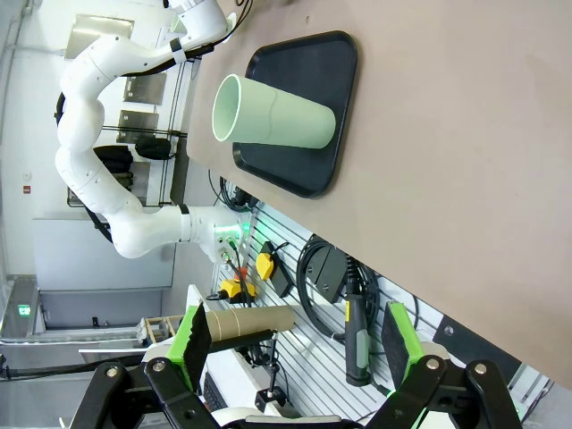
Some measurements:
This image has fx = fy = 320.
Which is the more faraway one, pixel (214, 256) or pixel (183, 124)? pixel (183, 124)
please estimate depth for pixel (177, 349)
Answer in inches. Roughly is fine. 4
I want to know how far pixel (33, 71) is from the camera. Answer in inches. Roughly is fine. 112
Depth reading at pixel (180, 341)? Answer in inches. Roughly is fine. 4
